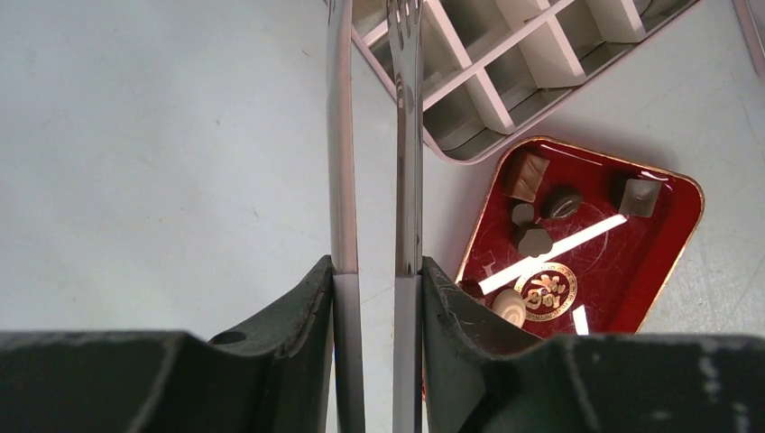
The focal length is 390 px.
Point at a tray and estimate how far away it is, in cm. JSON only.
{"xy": [612, 270], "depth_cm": 32.1}
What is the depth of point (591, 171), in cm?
29.0
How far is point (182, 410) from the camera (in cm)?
3.5
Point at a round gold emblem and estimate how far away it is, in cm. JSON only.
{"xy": [546, 286], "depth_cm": 32.1}
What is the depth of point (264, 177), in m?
0.278
